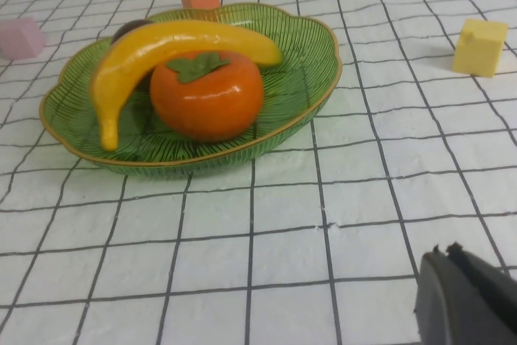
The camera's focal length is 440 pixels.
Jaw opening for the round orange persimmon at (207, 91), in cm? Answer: Looks like 8.7 cm.
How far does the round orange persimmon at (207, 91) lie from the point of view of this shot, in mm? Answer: Estimated at 319 mm.
